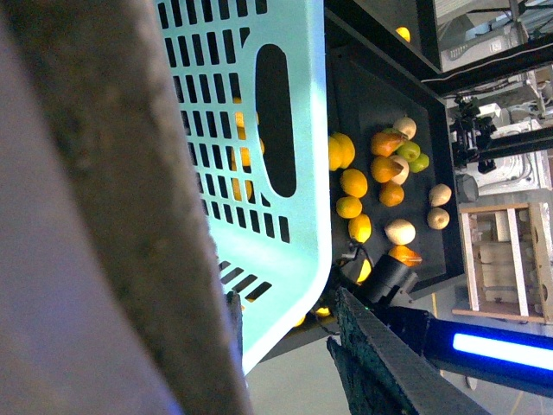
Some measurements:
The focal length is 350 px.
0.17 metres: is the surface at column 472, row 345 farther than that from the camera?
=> Yes.
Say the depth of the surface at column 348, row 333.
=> Roughly 0.086 metres.
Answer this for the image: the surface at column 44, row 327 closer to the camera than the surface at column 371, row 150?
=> Yes.
